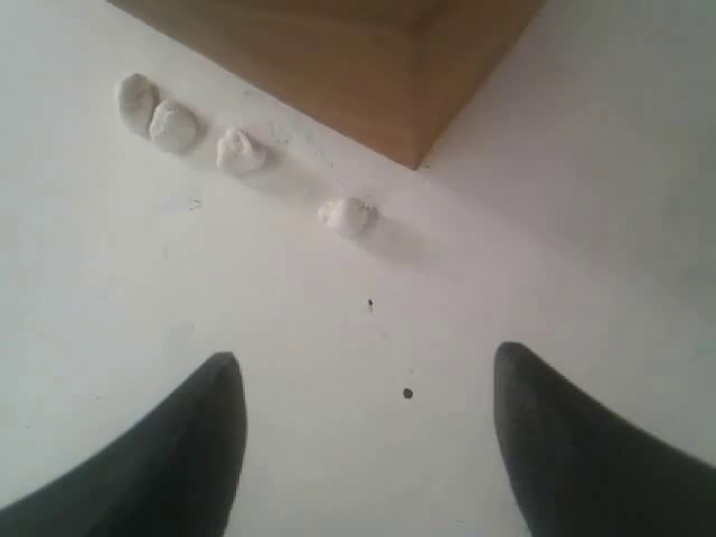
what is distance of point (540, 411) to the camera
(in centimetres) 9.2 cm
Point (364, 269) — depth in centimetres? 25.0 cm
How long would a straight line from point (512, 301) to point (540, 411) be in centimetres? 15.6 cm
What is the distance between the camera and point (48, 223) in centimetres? 26.7 cm
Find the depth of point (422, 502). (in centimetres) 24.1 cm
